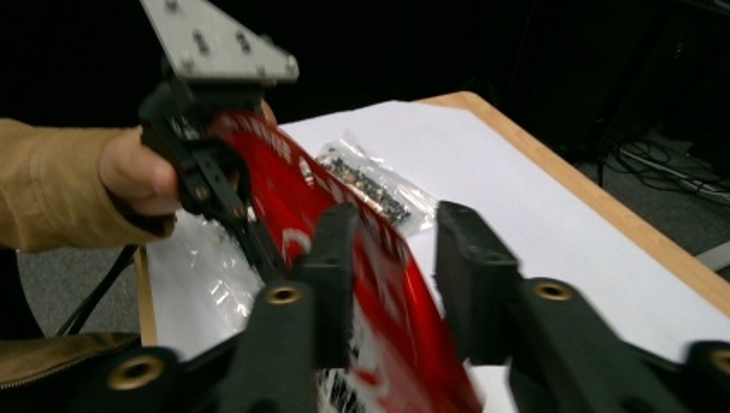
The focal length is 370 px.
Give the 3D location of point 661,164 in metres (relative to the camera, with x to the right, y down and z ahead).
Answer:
(1.369, -0.201, 1.701)

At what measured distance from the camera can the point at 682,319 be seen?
36.7 cm

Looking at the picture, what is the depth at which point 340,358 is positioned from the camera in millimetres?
77

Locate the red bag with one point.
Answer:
(302,197)

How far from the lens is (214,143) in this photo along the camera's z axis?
0.722 feet

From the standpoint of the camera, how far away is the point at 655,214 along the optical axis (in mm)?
1480

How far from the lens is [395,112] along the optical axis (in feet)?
1.97

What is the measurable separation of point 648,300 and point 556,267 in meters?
0.09

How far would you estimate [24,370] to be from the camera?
329 millimetres

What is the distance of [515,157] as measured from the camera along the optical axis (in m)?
0.54

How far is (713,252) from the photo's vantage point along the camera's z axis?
1.31 metres

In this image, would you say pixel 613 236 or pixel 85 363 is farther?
pixel 613 236

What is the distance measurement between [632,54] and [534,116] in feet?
1.45

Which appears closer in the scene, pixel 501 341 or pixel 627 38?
pixel 501 341

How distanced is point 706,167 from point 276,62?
2237 mm

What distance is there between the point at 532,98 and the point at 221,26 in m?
1.73

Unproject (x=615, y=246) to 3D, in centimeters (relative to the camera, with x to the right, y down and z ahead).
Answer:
(29.2, 4.5, 43.0)

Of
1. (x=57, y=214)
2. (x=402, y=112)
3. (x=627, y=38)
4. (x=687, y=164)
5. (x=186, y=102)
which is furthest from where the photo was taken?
(x=687, y=164)
